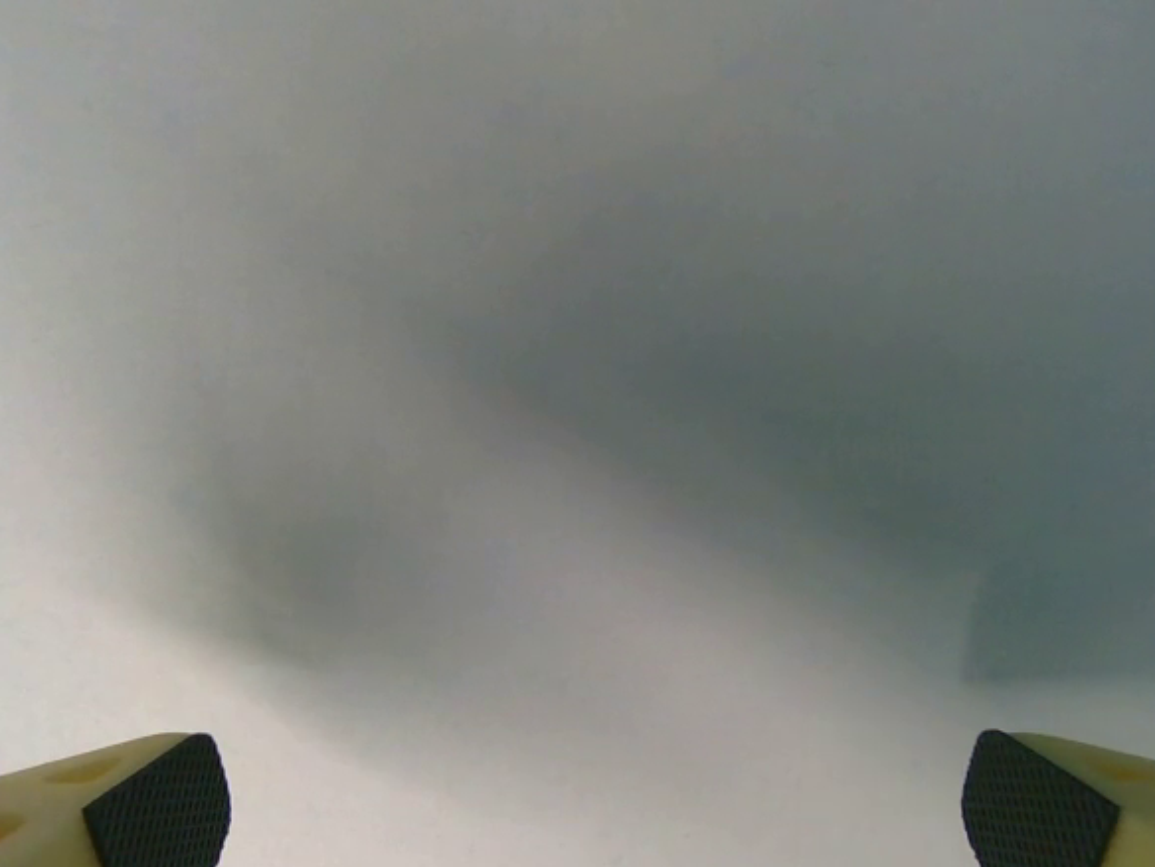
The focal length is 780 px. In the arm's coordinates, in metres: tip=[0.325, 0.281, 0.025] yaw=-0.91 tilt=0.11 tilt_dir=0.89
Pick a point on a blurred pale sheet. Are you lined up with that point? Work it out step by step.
Blurred pale sheet: at (580, 594)
Where the gripper would land: (595, 691)
Offset right in the image ~ -0.002 m
Offset up in the image ~ 0.015 m
Image right, in the arm's axes = (cos(yaw), sin(yaw)) = (cos(-0.91), sin(-0.91)) = (0.614, -0.790)
Image up, in the arm's axes = (-sin(yaw), cos(yaw)) = (0.790, 0.614)
Move = offset right * image right + offset up * image up = -0.002 * (0.614, -0.790) + 0.015 * (0.790, 0.614) = (0.011, 0.011) m
New position = tip + move = (0.325, 0.281) + (0.011, 0.011) = (0.336, 0.292) m
Length of the move = sqrt(0.011**2 + 0.011**2) = 0.016 m
Lined up (within 0.02 m)? 0.016 < 0.02, so yes
